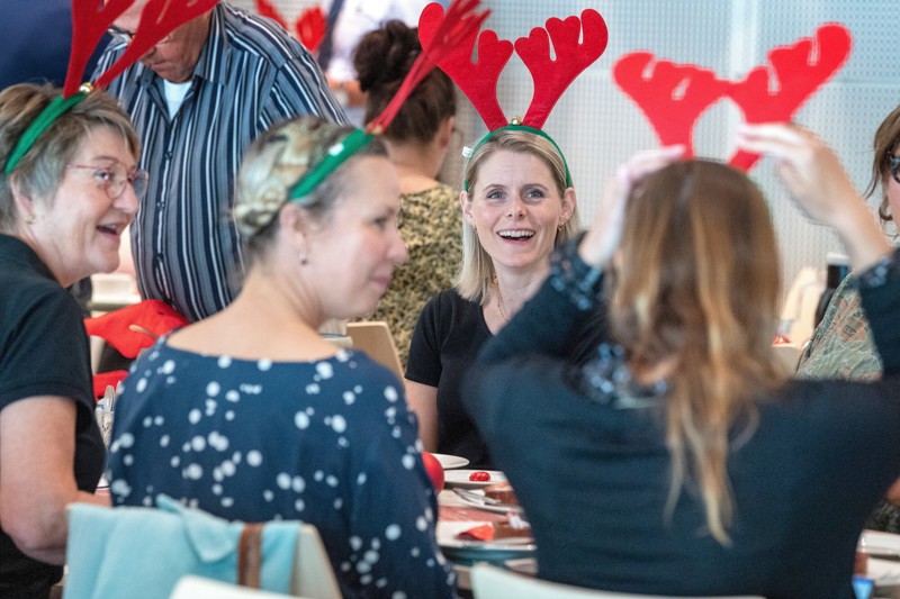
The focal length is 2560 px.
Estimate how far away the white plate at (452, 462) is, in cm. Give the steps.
Edges: (435, 458), (469, 462)
Physical size: about 7.3 cm
Size in pixels = sqrt((469 - 435)^2 + (462 - 458)^2) = 34 px
Depth = focal length * physical size / size in pixels = 2560 * 7.3 / 34 = 549.6 cm
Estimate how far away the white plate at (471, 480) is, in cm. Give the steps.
Edges: (444, 478), (506, 480)
Physical size: about 12.3 cm
Size in pixels = sqrt((506 - 444)^2 + (480 - 478)^2) = 62 px
Depth = focal length * physical size / size in pixels = 2560 * 12.3 / 62 = 507.9 cm
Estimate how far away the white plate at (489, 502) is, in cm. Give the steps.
Edges: (454, 493), (520, 507)
Physical size: about 12.1 cm
Size in pixels = sqrt((520 - 454)^2 + (507 - 493)^2) = 67 px
Depth = focal length * physical size / size in pixels = 2560 * 12.1 / 67 = 462.3 cm
